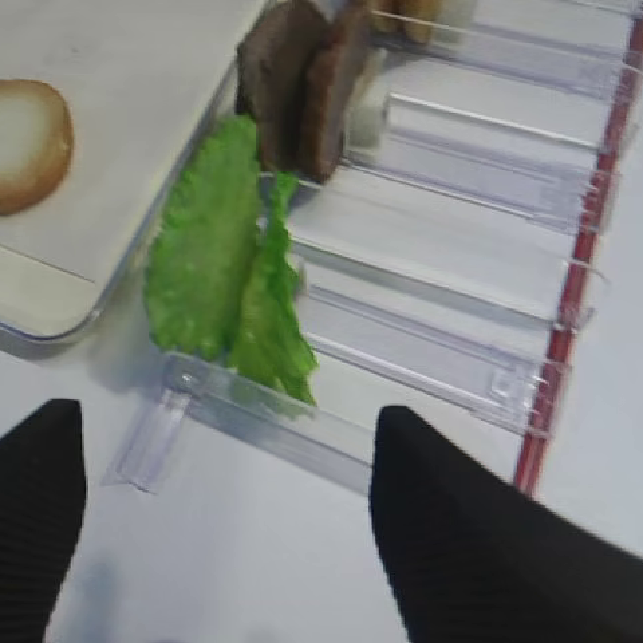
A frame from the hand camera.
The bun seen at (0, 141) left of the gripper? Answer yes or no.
Yes
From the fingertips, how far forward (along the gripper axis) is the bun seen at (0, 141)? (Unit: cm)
31.5 centimeters
